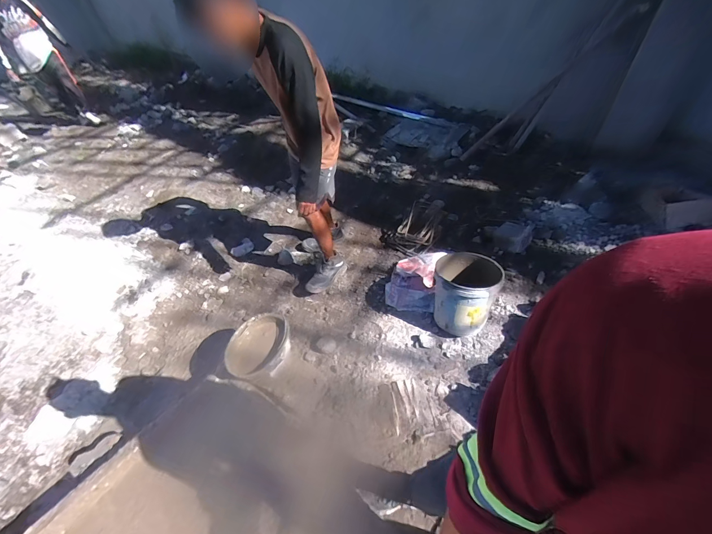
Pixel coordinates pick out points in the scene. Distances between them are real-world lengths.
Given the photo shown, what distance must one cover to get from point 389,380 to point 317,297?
0.690 m

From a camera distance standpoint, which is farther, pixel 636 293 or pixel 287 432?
pixel 287 432

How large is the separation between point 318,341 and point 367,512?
0.802m

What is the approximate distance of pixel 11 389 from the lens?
5.962 ft

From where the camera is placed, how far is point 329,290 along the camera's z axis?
6.638 feet

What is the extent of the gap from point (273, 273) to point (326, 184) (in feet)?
2.632

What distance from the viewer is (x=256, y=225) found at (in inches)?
99.26

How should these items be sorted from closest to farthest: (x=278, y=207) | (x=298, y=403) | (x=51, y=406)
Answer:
1. (x=298, y=403)
2. (x=51, y=406)
3. (x=278, y=207)

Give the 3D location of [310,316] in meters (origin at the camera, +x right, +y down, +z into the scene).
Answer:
(-0.267, 0.291, 1.903)

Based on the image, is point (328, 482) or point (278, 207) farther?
point (278, 207)

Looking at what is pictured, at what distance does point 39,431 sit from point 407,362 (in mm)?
1852

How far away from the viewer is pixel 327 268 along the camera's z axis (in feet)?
6.341

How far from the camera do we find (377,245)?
94.57 inches

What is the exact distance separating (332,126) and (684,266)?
1505 millimetres

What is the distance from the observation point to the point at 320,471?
1307 millimetres

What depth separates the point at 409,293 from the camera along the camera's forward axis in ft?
6.428

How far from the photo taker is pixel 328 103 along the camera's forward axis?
143.8 centimetres

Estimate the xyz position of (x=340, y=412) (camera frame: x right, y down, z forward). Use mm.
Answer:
(-71, 671, 1486)

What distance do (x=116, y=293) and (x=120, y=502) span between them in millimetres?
1421

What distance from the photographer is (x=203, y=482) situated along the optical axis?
4.061ft

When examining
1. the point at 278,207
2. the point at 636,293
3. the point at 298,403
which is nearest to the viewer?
the point at 636,293

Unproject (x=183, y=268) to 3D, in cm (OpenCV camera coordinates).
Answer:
(-122.2, 1.1, 229.5)
